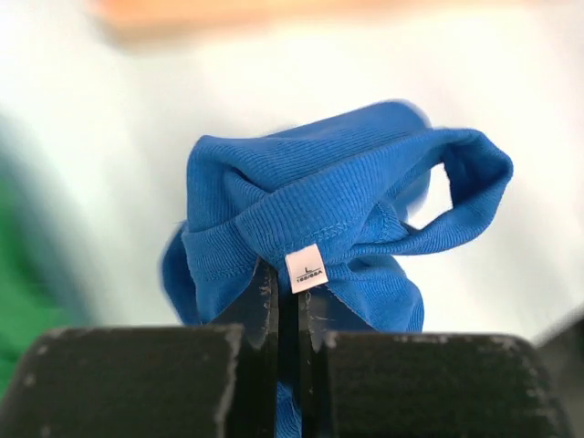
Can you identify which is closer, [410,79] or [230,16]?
[230,16]

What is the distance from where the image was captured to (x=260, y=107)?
408 mm

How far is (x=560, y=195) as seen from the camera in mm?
420

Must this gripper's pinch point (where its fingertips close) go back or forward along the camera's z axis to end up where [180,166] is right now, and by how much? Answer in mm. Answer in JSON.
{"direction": "forward", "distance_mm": 243}

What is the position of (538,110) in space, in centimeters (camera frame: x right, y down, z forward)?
(29.9, -13.6, 43.3)

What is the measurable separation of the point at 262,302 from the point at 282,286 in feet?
0.05

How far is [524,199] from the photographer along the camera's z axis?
1.364 ft

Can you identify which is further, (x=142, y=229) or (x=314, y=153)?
(x=142, y=229)

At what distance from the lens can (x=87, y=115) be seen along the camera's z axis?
1.291 feet

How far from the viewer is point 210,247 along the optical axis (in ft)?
0.46

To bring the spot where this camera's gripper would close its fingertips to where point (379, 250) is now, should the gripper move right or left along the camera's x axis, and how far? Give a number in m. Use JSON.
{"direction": "right", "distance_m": 0.034}

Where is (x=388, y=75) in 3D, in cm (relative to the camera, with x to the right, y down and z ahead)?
(11.2, -17.5, 42.5)

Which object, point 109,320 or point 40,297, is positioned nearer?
point 40,297

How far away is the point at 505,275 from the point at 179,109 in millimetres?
416

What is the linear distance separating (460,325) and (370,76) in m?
0.30

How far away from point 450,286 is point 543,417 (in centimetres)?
40.0

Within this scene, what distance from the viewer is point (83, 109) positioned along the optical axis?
1.293ft

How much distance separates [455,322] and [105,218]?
0.40 m

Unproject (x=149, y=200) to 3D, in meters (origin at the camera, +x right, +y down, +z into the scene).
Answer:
(-0.158, -0.023, 0.386)

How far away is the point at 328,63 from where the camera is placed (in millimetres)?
421

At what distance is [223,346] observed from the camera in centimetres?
3.5

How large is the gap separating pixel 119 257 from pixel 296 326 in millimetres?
337

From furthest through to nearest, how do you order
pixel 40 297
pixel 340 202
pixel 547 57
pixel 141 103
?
pixel 547 57 → pixel 141 103 → pixel 40 297 → pixel 340 202

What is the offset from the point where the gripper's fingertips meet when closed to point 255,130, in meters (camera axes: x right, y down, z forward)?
(-0.043, -0.122, 0.255)

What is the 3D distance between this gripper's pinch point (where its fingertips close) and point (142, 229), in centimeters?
28.3

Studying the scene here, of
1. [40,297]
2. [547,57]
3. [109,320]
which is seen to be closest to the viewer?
[40,297]

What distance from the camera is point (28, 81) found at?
39.4 cm
